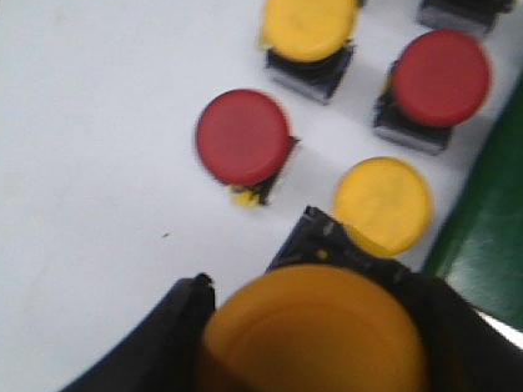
Depth of the red button seen at (244, 142) from the viewer? roughly 24 centimeters
For a 8.8 centimeters opening, is the red button seen at (244, 142) narrow enough? (yes/no) yes
Based on this photo, what's the distance between the yellow button seen at (312, 3) and the red button seen at (244, 142)? roughly 6 centimeters
